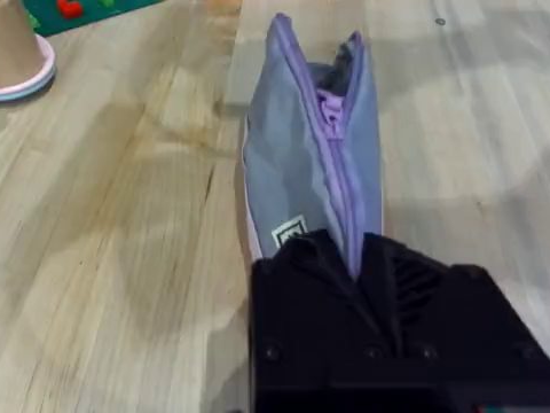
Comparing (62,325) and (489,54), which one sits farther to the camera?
(489,54)

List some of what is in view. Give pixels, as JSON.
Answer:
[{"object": "bag", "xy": [307, 149]}]

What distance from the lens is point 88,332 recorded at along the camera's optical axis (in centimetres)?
22.7

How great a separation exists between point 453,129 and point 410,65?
0.087 meters

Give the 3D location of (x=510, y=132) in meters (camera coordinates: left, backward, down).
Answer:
(-0.214, -0.401, -0.067)

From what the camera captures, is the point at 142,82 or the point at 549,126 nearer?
the point at 142,82

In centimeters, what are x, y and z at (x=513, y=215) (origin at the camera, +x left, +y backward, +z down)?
(-18.6, -34.2, 0.7)

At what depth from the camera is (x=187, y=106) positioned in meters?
0.342

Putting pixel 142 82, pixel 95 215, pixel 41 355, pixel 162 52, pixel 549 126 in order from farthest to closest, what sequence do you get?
pixel 549 126 → pixel 162 52 → pixel 142 82 → pixel 95 215 → pixel 41 355

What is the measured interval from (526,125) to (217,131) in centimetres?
29.2

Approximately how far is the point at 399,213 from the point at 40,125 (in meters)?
0.277

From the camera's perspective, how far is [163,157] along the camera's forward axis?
1.006 ft

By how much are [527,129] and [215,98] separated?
0.950 feet

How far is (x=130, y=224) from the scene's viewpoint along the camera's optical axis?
27.0cm

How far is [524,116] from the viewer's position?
41.9 centimetres

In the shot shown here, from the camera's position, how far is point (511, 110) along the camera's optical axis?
1.379 feet

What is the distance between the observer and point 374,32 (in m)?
0.455

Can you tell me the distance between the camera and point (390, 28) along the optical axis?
0.467m
